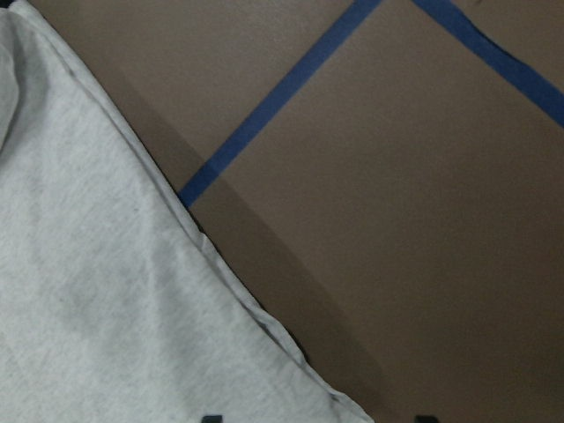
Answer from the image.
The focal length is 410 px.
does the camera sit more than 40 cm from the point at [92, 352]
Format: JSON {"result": false}
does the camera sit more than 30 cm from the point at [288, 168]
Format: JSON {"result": false}
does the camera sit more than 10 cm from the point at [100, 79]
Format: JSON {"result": true}
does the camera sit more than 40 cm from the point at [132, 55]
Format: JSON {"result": false}
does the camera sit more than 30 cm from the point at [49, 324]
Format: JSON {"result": false}
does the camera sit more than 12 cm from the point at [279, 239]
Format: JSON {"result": true}
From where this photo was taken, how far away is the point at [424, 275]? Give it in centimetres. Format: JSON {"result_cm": 17.8}
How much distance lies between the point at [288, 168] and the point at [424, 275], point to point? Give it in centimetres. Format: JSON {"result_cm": 7.9}
